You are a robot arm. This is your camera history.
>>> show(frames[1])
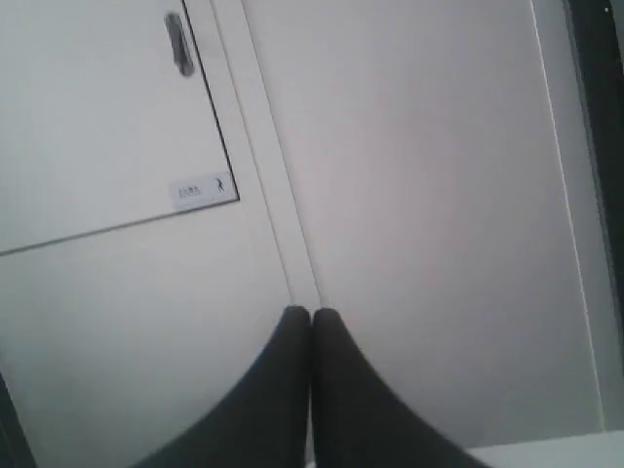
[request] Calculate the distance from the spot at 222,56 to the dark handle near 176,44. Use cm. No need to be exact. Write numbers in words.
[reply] eight centimetres
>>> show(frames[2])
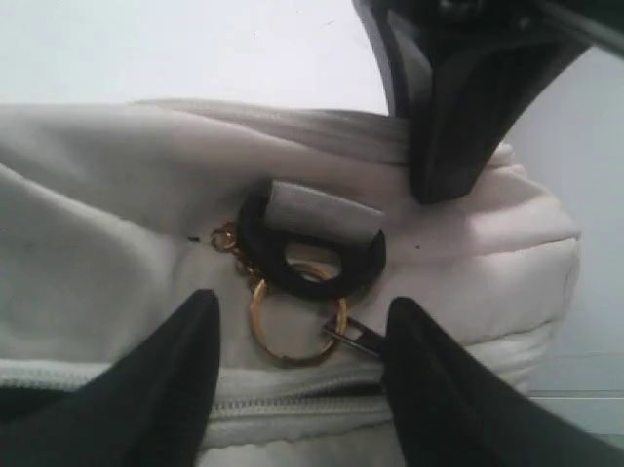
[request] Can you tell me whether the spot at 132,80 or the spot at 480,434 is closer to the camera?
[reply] the spot at 480,434
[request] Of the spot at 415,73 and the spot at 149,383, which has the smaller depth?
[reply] the spot at 149,383
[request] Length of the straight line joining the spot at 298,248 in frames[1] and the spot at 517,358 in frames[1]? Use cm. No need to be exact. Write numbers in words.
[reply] forty-three centimetres
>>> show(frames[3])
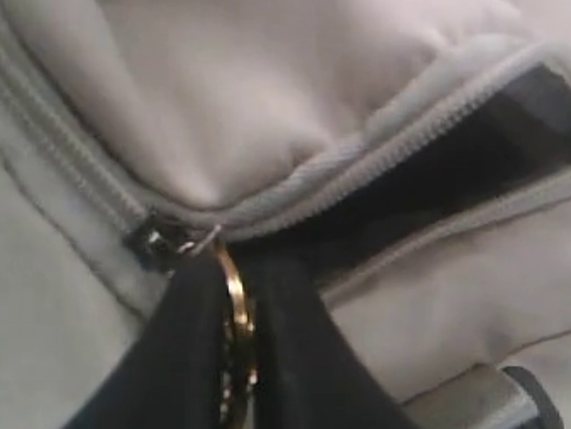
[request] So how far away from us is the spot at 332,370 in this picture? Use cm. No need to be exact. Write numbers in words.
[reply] nine centimetres
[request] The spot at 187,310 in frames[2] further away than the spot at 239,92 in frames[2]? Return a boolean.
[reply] false
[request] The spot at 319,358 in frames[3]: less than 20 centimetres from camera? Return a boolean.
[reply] true
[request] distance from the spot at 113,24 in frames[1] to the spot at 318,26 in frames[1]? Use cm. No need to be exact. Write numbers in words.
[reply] thirty-five centimetres
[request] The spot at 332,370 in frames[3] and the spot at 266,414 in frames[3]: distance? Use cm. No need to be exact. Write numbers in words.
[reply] one centimetre
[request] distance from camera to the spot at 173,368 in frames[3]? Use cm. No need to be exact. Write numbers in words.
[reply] nine centimetres
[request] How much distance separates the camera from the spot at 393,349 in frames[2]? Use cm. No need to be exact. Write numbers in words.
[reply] eleven centimetres
